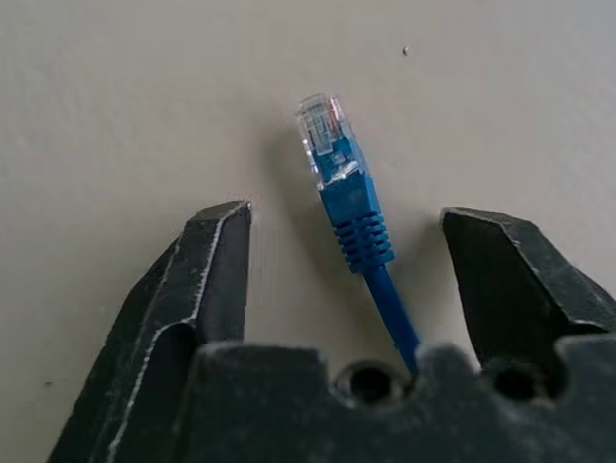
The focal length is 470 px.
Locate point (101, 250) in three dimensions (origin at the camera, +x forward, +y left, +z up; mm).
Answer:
(103, 45, -4)

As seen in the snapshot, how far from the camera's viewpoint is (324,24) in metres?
0.114

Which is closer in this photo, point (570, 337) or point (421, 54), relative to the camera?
point (570, 337)

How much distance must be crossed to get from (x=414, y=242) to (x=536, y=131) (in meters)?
0.042

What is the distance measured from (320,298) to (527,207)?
0.054 m

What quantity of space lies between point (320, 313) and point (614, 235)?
0.237 feet

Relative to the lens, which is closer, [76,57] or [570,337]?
[570,337]

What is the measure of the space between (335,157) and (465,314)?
45 mm

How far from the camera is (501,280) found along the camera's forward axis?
0.082m

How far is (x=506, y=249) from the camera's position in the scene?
80 mm

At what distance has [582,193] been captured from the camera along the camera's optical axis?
111 mm

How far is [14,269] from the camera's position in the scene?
0.101 m

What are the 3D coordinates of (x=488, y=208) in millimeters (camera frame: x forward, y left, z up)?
(110, -43, 5)

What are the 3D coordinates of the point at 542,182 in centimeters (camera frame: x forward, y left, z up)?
(11.1, -5.7, 1.2)

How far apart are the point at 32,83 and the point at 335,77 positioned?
7.1 cm

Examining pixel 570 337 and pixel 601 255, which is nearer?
pixel 570 337

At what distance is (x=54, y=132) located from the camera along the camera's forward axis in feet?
0.348

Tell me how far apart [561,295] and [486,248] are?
0.086 ft

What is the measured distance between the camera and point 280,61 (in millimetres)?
112

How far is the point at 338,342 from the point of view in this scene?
0.342 ft

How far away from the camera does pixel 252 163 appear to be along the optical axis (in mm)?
109
